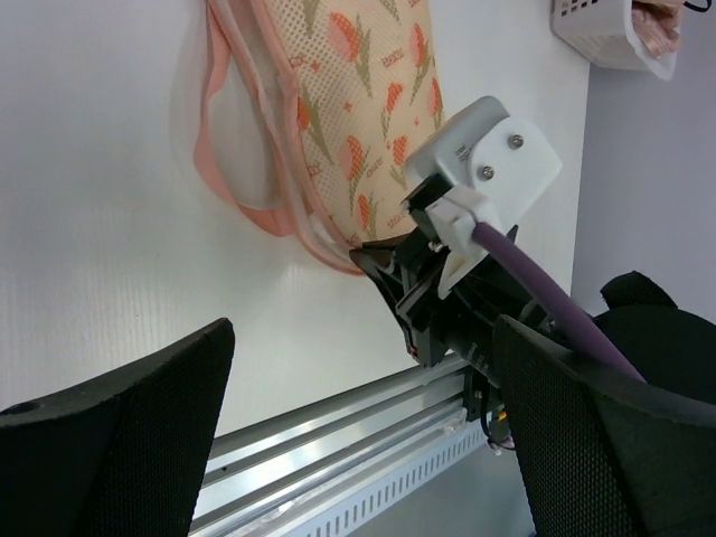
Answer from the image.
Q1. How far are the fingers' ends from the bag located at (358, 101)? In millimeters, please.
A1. 196

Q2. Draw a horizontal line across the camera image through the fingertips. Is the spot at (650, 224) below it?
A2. no

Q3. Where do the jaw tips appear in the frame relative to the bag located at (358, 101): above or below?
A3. below

